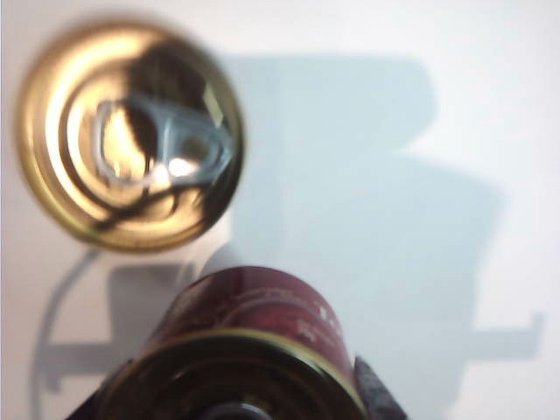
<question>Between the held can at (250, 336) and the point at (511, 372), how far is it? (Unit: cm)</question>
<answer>13.3 centimetres</answer>
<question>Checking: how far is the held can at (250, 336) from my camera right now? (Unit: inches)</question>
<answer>2.8 inches</answer>
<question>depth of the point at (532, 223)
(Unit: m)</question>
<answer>0.142 metres</answer>
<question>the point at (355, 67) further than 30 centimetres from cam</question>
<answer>no</answer>
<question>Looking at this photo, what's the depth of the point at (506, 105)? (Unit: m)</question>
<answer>0.131 metres</answer>
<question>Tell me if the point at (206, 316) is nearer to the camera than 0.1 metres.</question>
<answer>yes</answer>
